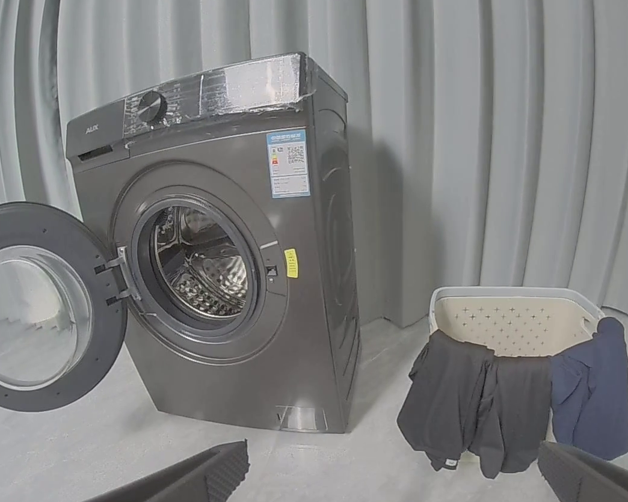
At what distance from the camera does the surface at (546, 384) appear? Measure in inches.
I'd say 16.1 inches.
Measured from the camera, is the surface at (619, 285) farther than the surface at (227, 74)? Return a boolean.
True
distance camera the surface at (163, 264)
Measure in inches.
31.9 inches from the camera.
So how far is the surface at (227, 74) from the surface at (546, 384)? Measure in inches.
Around 30.2 inches.
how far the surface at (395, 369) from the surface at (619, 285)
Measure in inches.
About 41.8 inches.
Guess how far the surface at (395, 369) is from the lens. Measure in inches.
About 37.3 inches.
